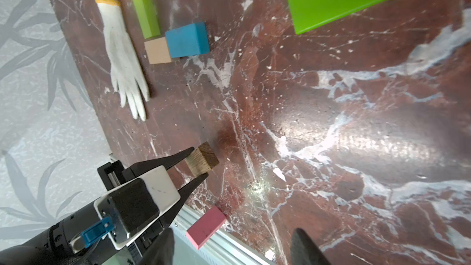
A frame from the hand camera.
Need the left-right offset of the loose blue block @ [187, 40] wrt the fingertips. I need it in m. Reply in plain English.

The TCP must translate sideways to align with the loose blue block @ [187, 40], by 0.050 meters to the left.

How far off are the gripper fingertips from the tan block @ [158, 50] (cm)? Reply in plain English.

Straight-line range from the fingertips to the tan block @ [158, 50]: 24.6 centimeters.

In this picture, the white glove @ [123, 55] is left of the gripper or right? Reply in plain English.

With respect to the fingers, the white glove @ [123, 55] is located on the left.

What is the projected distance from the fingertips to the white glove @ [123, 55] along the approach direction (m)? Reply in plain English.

The approach depth from the fingertips to the white glove @ [123, 55] is about 0.315 meters.

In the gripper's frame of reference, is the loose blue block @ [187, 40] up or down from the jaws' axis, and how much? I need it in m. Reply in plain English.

The up/down offset of the loose blue block @ [187, 40] from the tool axis, in the gripper's own frame, is 0.054 meters up.

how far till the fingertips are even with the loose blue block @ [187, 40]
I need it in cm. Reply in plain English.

Counting only the direction the gripper points, the loose blue block @ [187, 40] is ahead of the jaw tips by 17.8 centimeters.

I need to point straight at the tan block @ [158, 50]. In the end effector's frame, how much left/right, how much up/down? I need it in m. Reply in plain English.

The alignment correction needed for the tan block @ [158, 50] in the gripper frame is 0.099 meters to the left and 0.036 meters up.

